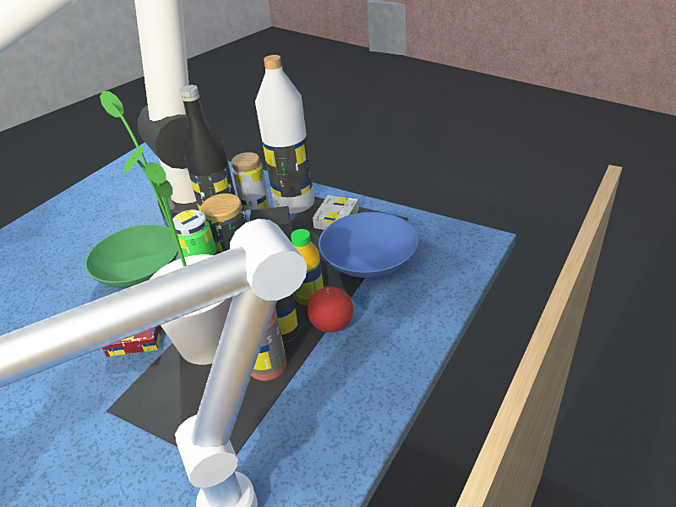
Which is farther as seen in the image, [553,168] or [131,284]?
[553,168]

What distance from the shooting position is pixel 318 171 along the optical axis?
2793mm

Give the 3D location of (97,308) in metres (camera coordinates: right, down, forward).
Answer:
(-0.200, 0.045, 0.474)

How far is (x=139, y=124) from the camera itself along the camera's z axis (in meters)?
1.14

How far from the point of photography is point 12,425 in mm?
824

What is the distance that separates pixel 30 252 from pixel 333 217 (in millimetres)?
621

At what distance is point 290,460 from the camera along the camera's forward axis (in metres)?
0.74

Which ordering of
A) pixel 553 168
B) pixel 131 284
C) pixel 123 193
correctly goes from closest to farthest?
pixel 131 284, pixel 123 193, pixel 553 168

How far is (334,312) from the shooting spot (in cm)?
87.1

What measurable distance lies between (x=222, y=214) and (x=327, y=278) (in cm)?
21.5

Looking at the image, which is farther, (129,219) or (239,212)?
(129,219)

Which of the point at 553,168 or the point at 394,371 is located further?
the point at 553,168

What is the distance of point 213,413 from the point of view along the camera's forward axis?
569 millimetres

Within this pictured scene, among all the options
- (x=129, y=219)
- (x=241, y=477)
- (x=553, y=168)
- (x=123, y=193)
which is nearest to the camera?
(x=241, y=477)

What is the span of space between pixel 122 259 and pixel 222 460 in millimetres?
622

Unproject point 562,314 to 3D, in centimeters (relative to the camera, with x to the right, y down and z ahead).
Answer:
(26.9, 7.3, 68.3)

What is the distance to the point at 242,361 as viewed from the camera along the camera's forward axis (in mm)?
542

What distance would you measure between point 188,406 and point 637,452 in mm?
1259

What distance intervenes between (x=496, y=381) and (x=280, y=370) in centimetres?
106.3

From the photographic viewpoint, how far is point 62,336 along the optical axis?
1.524 feet

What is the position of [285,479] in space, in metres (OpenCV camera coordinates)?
(-0.067, 0.287, 0.724)

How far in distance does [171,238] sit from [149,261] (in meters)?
0.06

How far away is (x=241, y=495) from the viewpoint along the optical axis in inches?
26.54
